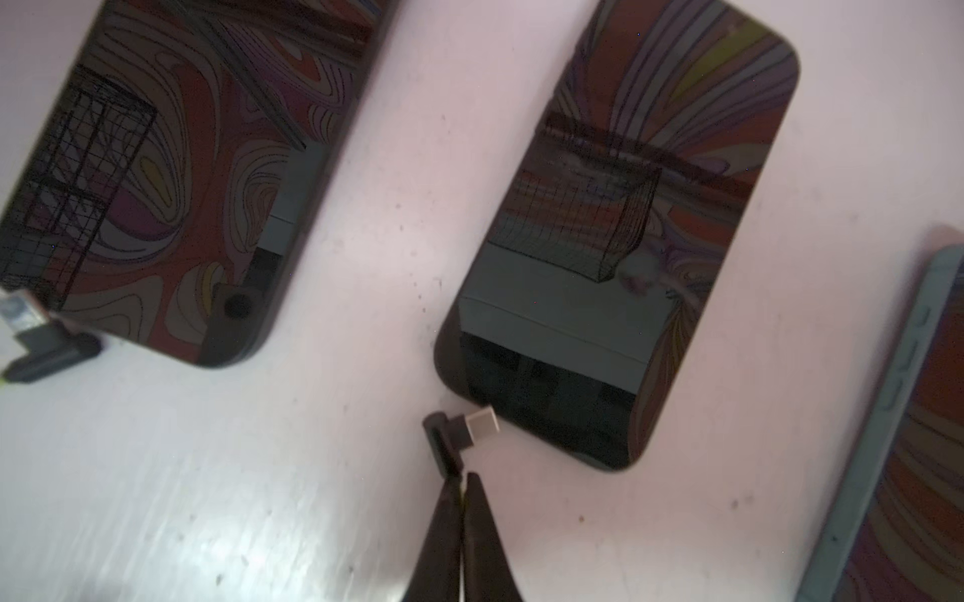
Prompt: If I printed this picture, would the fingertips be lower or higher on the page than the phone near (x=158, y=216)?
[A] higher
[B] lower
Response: [B]

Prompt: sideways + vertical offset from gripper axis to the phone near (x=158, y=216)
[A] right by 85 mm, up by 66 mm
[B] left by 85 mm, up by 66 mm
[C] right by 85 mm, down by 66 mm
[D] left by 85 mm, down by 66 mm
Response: [B]

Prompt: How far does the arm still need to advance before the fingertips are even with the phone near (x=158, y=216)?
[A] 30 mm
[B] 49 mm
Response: [A]

